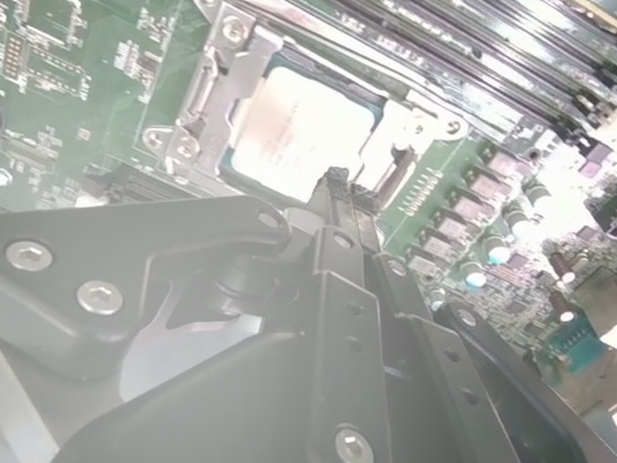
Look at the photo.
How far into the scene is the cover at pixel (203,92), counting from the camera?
The depth is 169 mm.

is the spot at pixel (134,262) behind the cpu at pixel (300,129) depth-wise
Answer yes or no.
no

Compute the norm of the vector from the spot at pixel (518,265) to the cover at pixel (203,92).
Roughly 144 mm in a straight line.

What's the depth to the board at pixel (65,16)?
Maybe 164 mm.

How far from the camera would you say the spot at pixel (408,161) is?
I'd say 181 mm.

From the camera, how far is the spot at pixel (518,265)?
About 209 mm.

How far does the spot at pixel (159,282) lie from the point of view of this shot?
Around 92 mm.

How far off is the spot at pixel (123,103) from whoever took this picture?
The camera is 180 mm from the spot at pixel (123,103).

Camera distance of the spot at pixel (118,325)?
Its depth is about 68 mm.

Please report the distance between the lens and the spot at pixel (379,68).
The spot at pixel (379,68) sits about 166 mm away.

